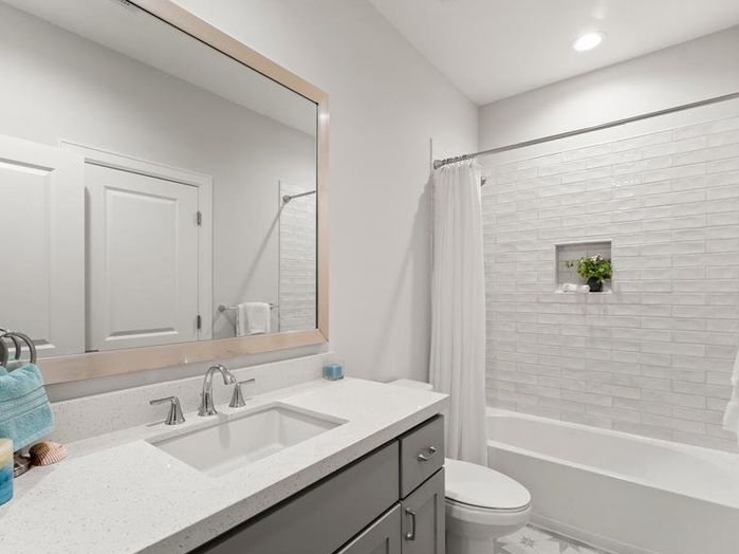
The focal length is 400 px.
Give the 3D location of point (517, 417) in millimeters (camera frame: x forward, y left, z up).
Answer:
(2846, -1041, -994)

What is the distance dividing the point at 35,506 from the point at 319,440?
56 cm

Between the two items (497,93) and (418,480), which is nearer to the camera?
(418,480)

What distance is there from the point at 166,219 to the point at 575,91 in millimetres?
2859

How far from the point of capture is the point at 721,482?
2081 mm

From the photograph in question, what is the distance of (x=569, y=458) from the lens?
2639mm

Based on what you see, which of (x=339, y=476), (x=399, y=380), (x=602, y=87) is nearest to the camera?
(x=339, y=476)

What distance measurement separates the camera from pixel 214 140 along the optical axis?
1361 mm

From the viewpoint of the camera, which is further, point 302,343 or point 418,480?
point 302,343

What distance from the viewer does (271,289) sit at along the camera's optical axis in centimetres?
154

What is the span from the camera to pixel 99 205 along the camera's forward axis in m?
1.06

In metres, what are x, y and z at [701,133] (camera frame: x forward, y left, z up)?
(2.45, -1.94, 0.83)

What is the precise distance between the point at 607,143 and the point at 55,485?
10.5ft

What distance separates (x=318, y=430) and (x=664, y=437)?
231 centimetres

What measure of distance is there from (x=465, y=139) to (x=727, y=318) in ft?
6.48

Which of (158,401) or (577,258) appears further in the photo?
(577,258)

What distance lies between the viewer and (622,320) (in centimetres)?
260

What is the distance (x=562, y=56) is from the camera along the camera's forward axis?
2.62m

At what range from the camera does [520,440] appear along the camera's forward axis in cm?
281

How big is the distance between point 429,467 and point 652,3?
8.35ft

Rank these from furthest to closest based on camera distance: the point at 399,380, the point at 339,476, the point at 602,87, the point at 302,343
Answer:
1. the point at 602,87
2. the point at 399,380
3. the point at 302,343
4. the point at 339,476

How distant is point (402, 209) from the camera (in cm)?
234

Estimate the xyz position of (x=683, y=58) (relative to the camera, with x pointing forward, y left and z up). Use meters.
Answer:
(2.54, -1.89, 1.31)
